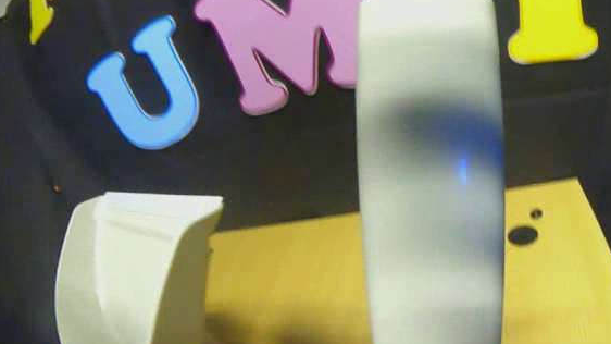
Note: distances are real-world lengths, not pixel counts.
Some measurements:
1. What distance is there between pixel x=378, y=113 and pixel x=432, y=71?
My estimate is 1.8 centimetres.
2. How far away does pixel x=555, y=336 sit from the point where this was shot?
Around 32.2 centimetres.
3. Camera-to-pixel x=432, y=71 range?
Roughly 7.8 centimetres from the viewpoint.
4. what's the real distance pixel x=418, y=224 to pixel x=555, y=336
Best guess: 44.0 centimetres.
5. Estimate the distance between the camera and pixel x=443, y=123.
The camera is 7.7 centimetres from pixel x=443, y=123.
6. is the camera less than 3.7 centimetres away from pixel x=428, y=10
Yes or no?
no
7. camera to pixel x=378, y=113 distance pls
I'd estimate 8.6 centimetres.
